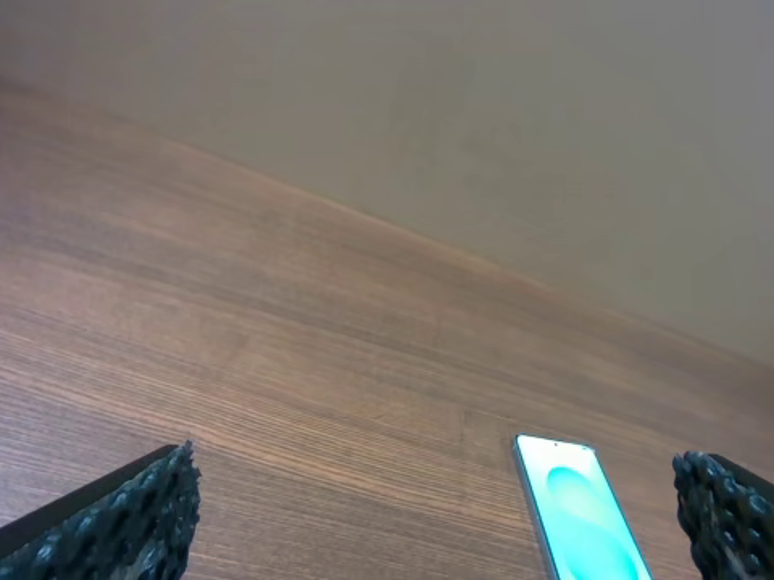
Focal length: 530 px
- remaining fingertip advance to the phone: 16 centimetres
- in-plane offset from the gripper's centerline to the phone: Right: 9 centimetres; down: 21 centimetres
